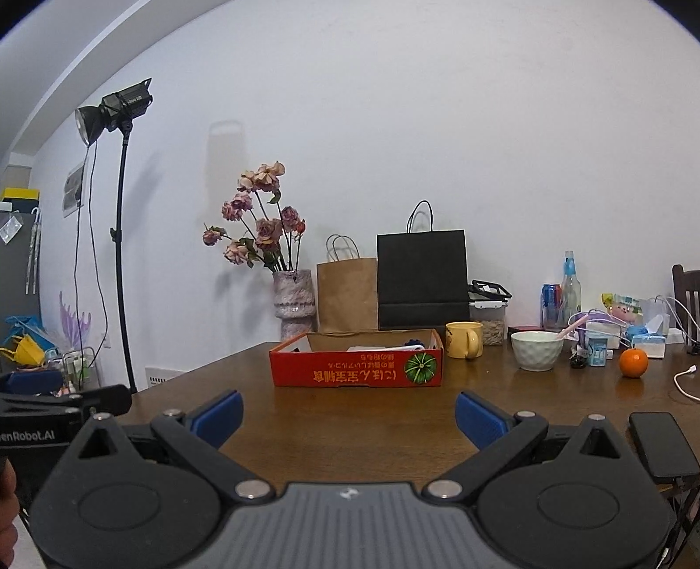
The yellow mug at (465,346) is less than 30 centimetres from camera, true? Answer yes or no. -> no
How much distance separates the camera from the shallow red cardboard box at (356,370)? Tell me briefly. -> It's roughly 58.5 centimetres from the lens.
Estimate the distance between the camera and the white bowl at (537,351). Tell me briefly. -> Estimated at 56.4 centimetres.
